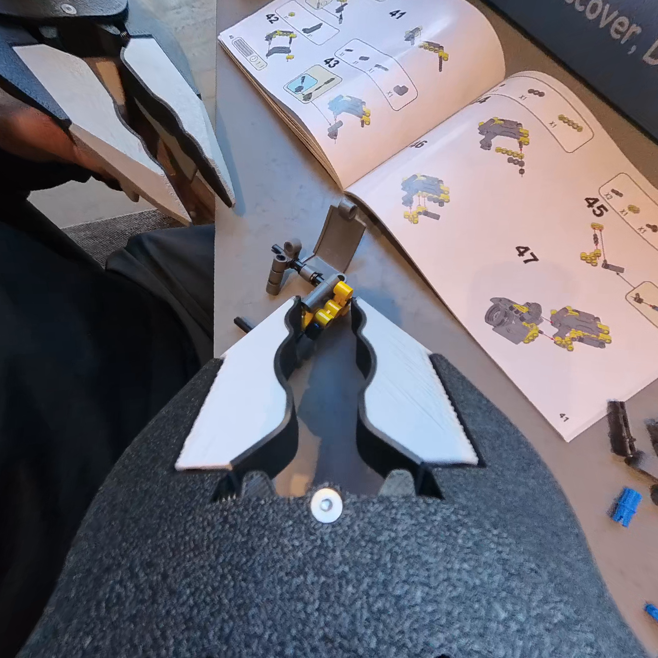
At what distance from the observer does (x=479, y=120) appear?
0.527 ft

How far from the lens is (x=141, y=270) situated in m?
0.306

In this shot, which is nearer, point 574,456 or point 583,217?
point 574,456

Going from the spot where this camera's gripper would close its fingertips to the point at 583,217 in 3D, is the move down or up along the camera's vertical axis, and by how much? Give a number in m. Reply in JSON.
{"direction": "up", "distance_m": 0.047}

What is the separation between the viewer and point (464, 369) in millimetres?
145

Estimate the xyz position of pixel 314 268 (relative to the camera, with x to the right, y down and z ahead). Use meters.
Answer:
(-0.009, -0.035, 0.158)

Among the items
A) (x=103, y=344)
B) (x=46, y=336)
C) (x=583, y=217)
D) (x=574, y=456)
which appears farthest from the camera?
(x=103, y=344)

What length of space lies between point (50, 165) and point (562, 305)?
37.4cm

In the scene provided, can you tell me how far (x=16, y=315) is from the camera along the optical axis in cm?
17.5

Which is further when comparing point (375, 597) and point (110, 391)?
point (110, 391)

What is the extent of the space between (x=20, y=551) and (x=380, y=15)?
389 millimetres

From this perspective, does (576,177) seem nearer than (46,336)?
Yes

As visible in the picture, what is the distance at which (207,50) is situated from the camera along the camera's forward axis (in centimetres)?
128.6

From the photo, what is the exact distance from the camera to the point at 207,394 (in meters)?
0.080

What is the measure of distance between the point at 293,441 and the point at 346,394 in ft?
0.262

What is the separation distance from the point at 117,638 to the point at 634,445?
190 mm

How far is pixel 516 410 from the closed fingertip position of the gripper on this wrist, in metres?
0.110

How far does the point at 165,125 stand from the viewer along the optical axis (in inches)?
6.69

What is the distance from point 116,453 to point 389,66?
0.997ft

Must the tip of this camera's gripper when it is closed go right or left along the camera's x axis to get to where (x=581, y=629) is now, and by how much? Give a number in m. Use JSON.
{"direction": "right", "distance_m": 0.036}

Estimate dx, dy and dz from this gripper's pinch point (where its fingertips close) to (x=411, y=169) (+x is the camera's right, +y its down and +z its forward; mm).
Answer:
(48, -79, 8)

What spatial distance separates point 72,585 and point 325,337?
12.7 cm

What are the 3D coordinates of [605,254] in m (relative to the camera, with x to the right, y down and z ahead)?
(0.146, -0.040, 0.146)

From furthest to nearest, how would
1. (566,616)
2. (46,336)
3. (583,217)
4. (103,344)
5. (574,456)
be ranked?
(103,344)
(46,336)
(583,217)
(574,456)
(566,616)

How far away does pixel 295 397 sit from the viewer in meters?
0.155

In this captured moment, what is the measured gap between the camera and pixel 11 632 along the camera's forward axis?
15.0 cm

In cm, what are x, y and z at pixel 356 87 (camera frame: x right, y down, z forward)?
(1.7, -14.8, 16.9)
